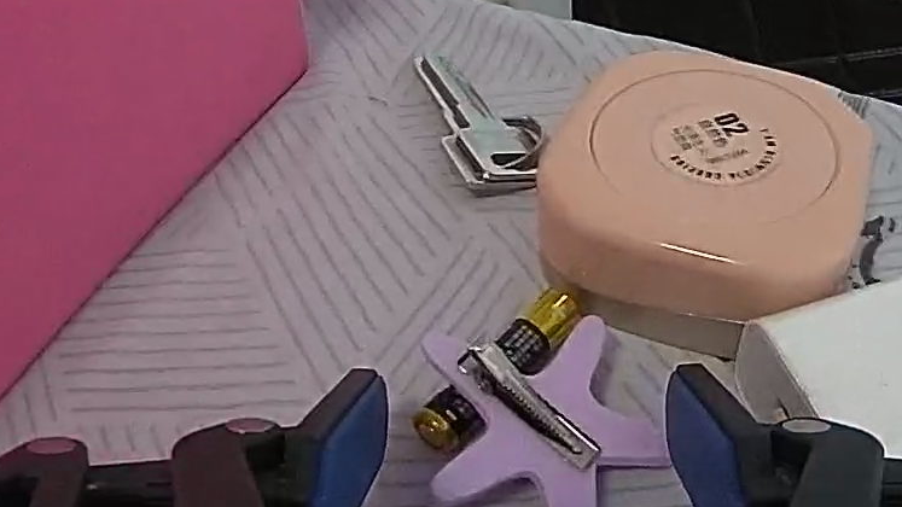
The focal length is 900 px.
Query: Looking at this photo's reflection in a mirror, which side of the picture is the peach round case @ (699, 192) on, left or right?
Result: left
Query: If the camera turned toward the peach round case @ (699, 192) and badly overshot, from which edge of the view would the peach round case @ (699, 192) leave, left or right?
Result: left
